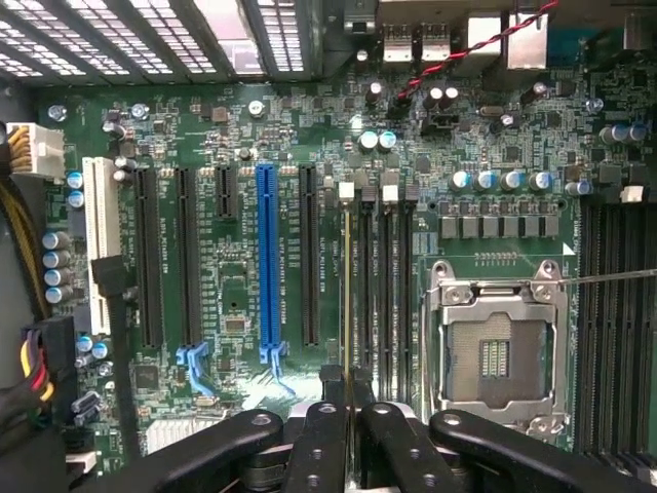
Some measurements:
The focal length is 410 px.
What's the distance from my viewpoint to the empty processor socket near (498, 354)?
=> The camera is 210 mm from the empty processor socket near (498, 354).
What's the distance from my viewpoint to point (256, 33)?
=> The camera is 152 mm from point (256, 33).
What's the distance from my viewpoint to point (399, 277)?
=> The camera is 207 mm from point (399, 277).
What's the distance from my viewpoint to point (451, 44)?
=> The camera is 191 mm from point (451, 44).
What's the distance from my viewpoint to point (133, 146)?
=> The camera is 203 mm from point (133, 146).
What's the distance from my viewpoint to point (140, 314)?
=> The camera is 202 mm from point (140, 314).
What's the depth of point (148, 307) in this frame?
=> About 202 mm.
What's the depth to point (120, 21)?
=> I'd estimate 140 mm.
